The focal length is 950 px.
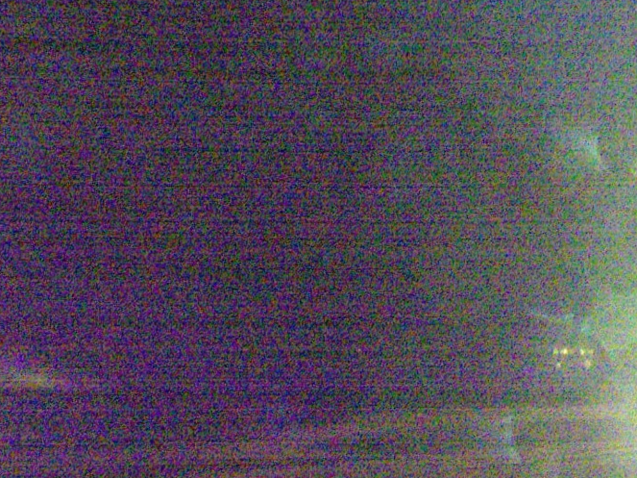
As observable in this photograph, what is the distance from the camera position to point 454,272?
24572 mm

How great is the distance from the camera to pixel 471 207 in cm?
2268

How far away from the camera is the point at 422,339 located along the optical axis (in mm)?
27210

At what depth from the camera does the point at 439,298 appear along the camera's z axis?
918 inches

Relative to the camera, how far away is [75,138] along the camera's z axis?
466 inches

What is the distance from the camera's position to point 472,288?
24338mm

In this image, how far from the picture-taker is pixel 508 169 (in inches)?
944

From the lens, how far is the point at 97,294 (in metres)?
12.6

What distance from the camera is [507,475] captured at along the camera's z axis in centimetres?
1005
